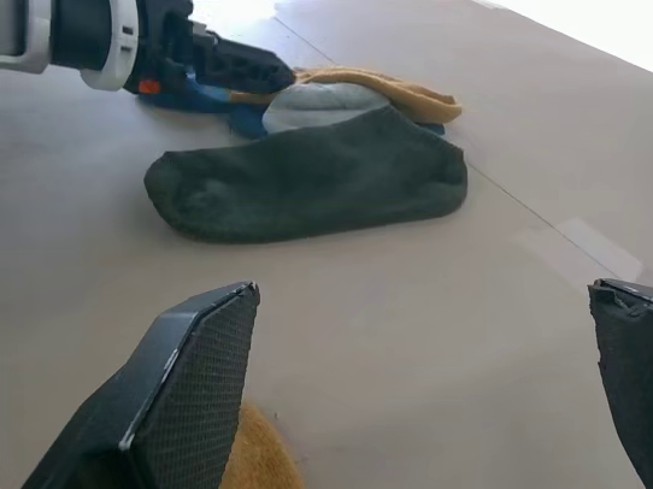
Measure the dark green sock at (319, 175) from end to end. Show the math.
Actual span ≈ 18.2 cm
Edge pixels: (152, 201), (462, 154)
Span in the image = √((462 - 152)² + (201 - 154)²) = 314 px
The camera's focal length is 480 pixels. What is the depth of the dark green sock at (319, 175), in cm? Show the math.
Depth = focal length × actual span / span in the image = 480 × 18.2 / 314 = 27.8 cm
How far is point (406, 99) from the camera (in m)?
0.327
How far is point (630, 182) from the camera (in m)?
0.362
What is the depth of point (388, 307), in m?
0.228
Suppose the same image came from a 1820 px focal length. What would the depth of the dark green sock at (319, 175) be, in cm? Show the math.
Depth = focal length × actual span / span in the image = 1820 × 18.2 / 314 = 105.5 cm
